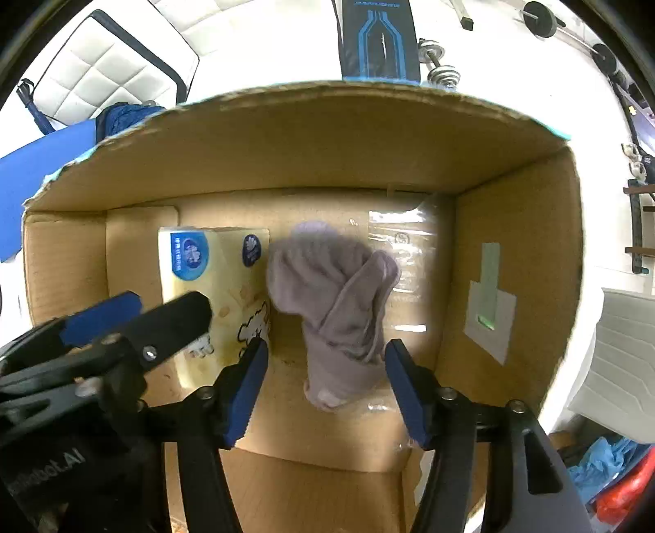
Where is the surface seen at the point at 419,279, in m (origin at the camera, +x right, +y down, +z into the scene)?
(0.061, 0.001, 0.162)

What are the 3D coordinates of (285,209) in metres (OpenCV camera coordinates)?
(-0.029, -0.047, 0.167)

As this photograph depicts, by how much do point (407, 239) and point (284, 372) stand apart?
0.135 metres

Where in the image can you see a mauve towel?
[336,295]

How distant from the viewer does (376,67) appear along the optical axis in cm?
60.8

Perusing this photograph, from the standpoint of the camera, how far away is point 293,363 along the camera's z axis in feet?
0.612

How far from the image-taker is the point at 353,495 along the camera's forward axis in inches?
7.20

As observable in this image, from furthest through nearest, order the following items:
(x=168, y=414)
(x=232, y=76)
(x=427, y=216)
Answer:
(x=232, y=76) → (x=427, y=216) → (x=168, y=414)

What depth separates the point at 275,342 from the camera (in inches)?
7.28

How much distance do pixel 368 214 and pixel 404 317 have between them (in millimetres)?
73

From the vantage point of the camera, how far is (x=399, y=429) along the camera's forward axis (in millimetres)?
184

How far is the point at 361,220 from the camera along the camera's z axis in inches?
6.34

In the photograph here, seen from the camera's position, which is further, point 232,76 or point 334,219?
point 232,76

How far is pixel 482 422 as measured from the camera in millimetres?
66

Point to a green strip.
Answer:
(489, 303)

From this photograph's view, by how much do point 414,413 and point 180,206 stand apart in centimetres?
21.2

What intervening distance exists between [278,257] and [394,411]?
150 millimetres

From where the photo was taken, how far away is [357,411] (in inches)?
7.32

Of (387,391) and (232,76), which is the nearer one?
(387,391)

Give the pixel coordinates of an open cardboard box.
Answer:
[511, 213]
